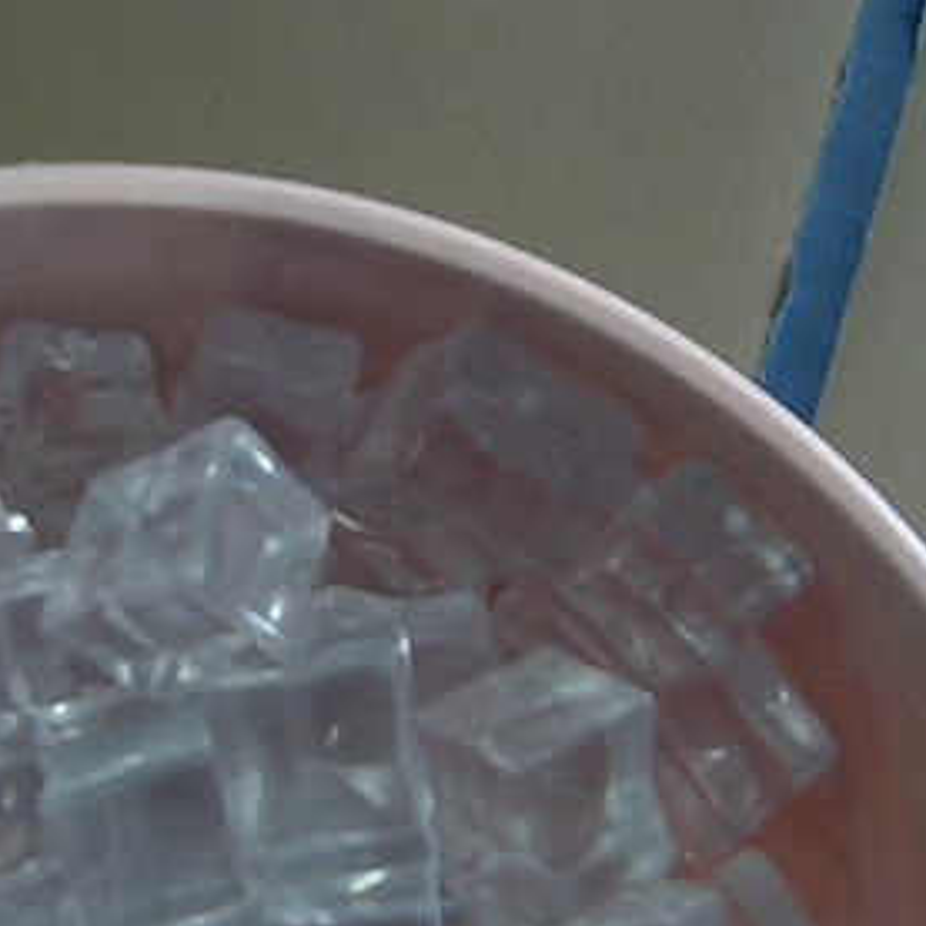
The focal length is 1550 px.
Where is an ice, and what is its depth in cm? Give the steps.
Location: (549, 817)
Endpoints: (525, 656), (570, 910)
Apparent size = sqrt((570 - 525)^2 + (910 - 656)^2) = 258 px
Actual size: about 3.0 cm
Depth = focal length * actual size / apparent size = 1550 * 3.0 / 258 = 18.0 cm
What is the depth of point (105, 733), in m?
0.181
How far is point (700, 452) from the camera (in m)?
0.162
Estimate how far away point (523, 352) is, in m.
0.166
